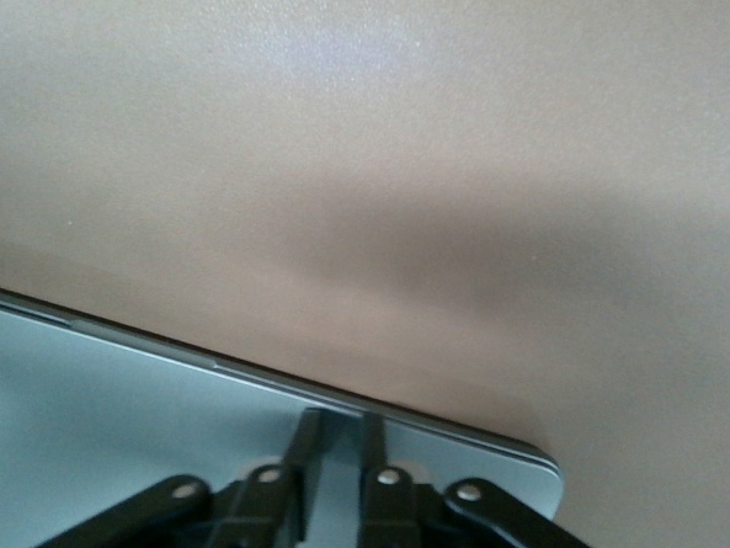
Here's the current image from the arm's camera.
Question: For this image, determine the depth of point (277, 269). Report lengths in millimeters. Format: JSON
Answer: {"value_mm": 159}

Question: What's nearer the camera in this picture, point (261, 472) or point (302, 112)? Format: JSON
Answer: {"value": "point (261, 472)"}

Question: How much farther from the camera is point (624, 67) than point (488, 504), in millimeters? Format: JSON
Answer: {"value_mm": 25}

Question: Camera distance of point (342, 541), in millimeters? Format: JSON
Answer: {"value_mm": 177}

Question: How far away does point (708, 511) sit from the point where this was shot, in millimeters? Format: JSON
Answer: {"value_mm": 165}

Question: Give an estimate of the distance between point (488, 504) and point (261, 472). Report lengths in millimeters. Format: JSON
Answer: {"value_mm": 55}

